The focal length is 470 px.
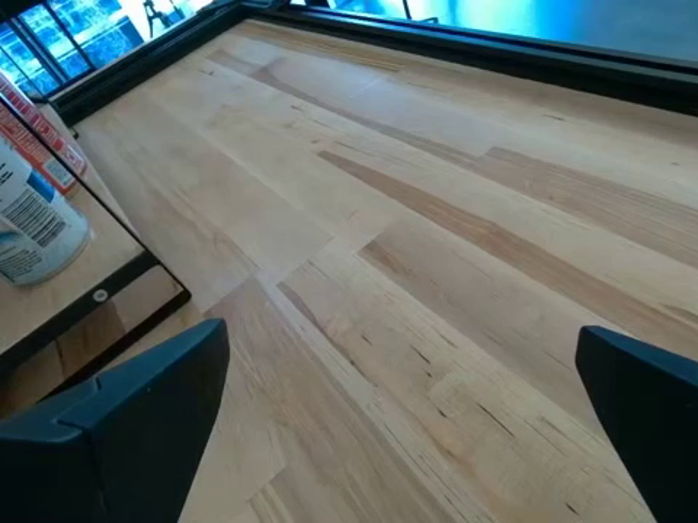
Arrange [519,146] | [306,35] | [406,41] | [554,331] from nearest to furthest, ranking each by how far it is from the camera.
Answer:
[554,331]
[519,146]
[406,41]
[306,35]

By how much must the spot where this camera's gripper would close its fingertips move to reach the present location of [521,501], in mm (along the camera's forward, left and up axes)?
(56, -46, -66)

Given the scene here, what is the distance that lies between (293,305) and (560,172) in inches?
6.69

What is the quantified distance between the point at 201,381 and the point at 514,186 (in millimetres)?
227

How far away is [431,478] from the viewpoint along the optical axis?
0.594 feet

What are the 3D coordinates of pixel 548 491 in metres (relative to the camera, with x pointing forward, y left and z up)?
(0.163, -0.071, -0.081)

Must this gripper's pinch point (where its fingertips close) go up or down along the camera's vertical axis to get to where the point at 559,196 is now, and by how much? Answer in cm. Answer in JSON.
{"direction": "up", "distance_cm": 5.4}

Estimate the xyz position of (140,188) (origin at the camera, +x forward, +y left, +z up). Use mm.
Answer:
(436, 188, 66)

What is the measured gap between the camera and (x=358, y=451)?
19.9 cm

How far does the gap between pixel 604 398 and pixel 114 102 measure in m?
0.688

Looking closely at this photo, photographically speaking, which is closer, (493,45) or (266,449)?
(266,449)

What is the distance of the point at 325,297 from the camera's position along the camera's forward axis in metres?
0.266

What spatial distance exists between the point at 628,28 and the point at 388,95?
194.1 cm

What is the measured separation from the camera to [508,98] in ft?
1.084

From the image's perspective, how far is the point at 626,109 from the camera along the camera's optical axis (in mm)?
280

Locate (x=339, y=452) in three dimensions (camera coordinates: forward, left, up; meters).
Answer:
(0.201, 0.004, -0.081)

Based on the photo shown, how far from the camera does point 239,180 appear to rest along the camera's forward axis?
1.262 feet

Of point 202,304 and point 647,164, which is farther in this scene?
point 202,304

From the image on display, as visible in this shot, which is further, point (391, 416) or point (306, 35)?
point (306, 35)

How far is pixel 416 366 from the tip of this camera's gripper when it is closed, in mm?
113

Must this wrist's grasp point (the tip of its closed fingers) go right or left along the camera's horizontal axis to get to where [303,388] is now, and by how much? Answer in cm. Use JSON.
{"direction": "left", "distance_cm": 3.7}

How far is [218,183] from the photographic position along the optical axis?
0.392 meters

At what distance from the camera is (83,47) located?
320.0cm

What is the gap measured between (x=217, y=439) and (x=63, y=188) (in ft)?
0.738

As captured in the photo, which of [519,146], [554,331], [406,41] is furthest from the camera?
[406,41]

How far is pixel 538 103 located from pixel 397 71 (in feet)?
0.469

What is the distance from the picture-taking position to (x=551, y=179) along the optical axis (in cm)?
26.4
